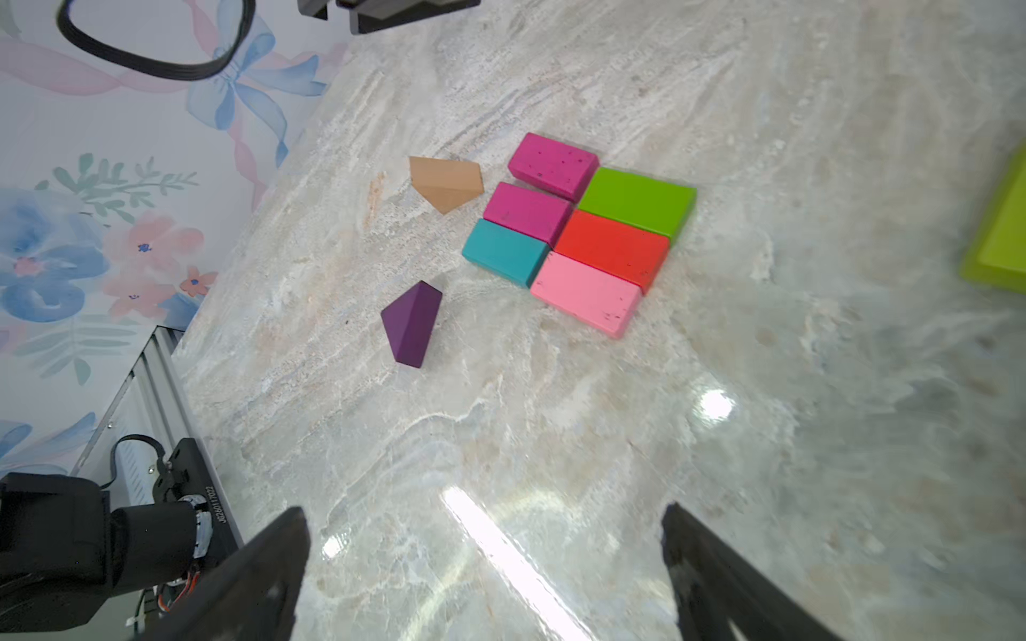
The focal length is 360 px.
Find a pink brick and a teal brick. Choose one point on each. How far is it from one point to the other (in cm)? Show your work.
Pink brick: at (550, 165), depth: about 25.0 cm
Teal brick: at (507, 252), depth: about 24.9 cm
Difference in the image plane: about 6.4 cm
Depth difference = 25.0 - 24.9 = 0.1 cm
Total distance = sqrt(difference in the image plane^2 + depth difference^2) = sqrt(6.4^2 + 0.1^2) = 6.4 cm
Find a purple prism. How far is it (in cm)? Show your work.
Pixel: (407, 317)
Edges: (395, 358), (418, 282)
Span in the image = sqrt((418 - 395)^2 + (358 - 282)^2) = 79 px
Physical span: about 5.4 cm
Distance = focal length * physical span / span in the image = 360 * 5.4 / 79 = 24.6 cm
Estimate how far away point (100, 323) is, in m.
0.468
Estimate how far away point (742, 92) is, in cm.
21.6
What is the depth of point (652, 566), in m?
0.178
